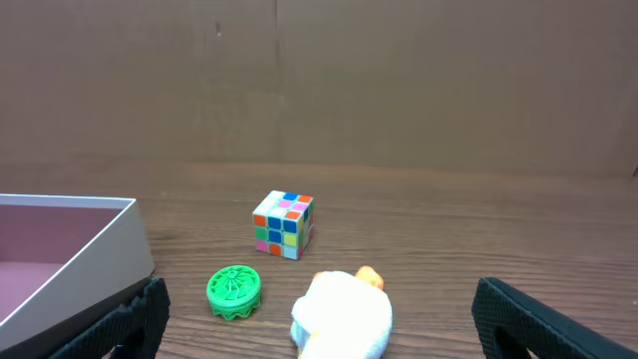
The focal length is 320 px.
Project the fingertip-to-cube vector onto the approach axis: how long is it?
Options: 55 cm | 258 cm | 25 cm | 119 cm
-> 25 cm
Could you work out how far sideways the hand has to go to line up with the cube?
Options: right 4 cm | left 4 cm
-> left 4 cm
